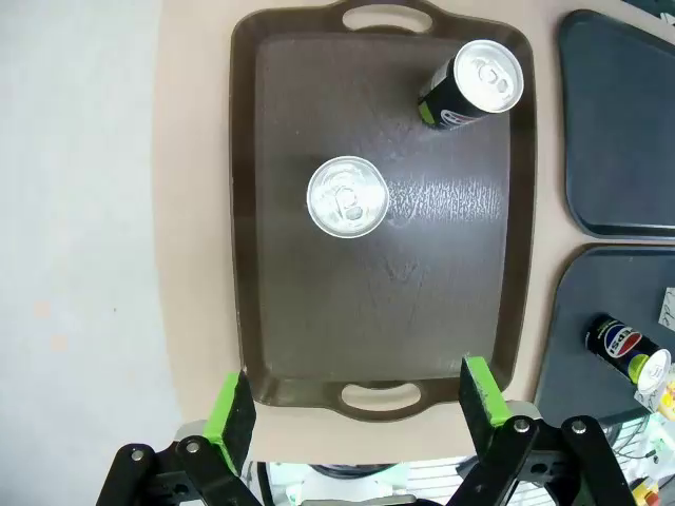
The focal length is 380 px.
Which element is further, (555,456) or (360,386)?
(360,386)

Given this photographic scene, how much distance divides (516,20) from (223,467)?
1.427ft

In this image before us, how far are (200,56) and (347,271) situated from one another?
259 mm

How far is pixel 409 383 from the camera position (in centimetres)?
39.5

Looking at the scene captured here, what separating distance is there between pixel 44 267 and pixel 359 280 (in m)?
0.383

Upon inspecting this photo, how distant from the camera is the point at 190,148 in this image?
34.4 centimetres

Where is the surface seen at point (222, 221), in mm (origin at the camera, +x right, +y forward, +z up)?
(-112, 360, 35)

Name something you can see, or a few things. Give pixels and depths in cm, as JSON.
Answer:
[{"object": "brown tray", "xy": [370, 306], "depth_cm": 37.5}]

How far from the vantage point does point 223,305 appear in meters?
0.379

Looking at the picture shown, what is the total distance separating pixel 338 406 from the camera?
0.377 meters

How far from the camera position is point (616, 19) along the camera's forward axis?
0.999 feet

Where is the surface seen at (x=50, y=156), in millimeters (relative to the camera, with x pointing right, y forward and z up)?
(-334, 346, 118)

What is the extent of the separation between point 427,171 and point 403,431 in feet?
0.959

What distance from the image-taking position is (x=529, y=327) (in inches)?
15.17

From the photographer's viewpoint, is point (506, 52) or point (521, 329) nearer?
point (506, 52)

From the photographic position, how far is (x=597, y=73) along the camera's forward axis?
32.2 cm

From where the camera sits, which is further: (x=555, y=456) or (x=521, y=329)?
(x=521, y=329)

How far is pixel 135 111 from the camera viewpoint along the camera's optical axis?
13.17 inches
